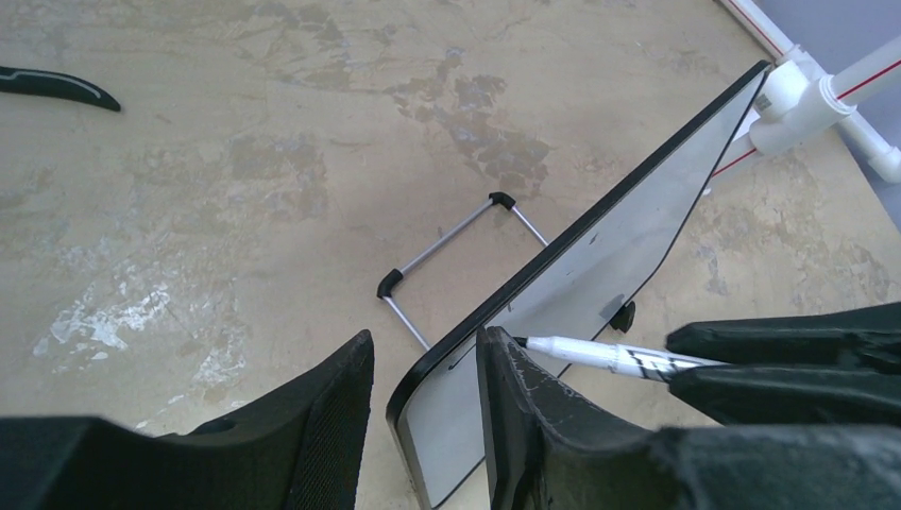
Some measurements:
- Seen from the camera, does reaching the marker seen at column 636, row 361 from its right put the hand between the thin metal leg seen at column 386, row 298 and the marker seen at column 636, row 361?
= no
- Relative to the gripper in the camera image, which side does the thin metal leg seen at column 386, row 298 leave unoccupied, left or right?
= right
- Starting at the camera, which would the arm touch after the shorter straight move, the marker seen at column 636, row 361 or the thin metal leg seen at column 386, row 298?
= the marker
